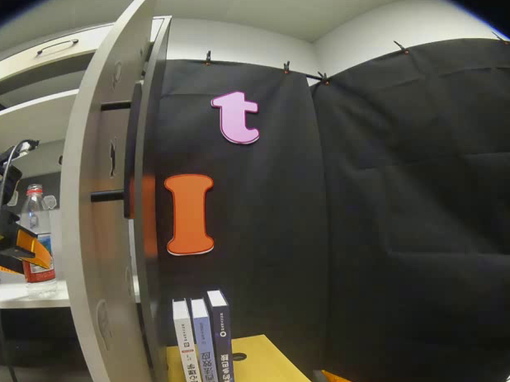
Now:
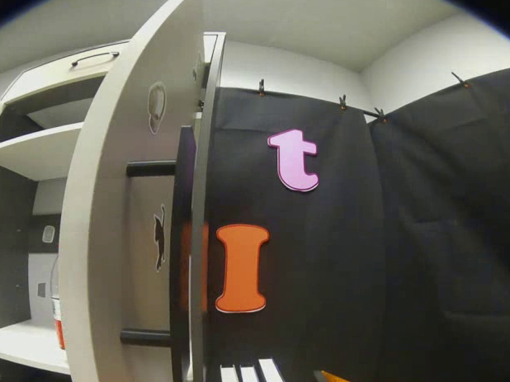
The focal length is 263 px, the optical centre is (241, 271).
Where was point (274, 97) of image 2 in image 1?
[220, 65]
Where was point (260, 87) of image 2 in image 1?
[207, 57]
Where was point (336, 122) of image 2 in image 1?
[278, 84]
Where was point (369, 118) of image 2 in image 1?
[312, 81]
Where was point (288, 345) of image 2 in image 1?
[238, 285]
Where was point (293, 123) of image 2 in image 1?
[236, 86]
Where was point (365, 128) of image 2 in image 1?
[307, 89]
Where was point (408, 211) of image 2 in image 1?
[347, 160]
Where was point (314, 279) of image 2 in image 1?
[257, 222]
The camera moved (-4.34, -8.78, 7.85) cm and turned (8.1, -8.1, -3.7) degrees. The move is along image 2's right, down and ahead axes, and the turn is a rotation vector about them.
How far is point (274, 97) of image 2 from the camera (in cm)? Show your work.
Match in image 1: (220, 65)
Lens distortion: too large to triangulate
Depth by eye: about 84.0 cm
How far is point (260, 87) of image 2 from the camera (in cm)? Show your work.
Match in image 1: (207, 57)
Lens distortion: too large to triangulate
Depth by eye: about 82.6 cm
